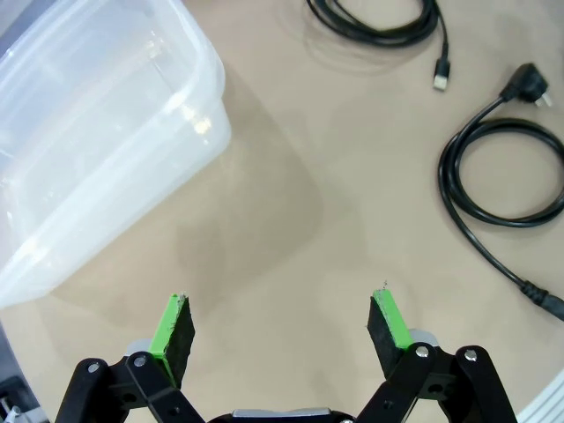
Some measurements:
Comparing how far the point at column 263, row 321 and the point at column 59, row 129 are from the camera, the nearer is the point at column 263, row 321.
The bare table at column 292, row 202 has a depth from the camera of 26.5 centimetres.
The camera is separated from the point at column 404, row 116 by 26.0 centimetres.
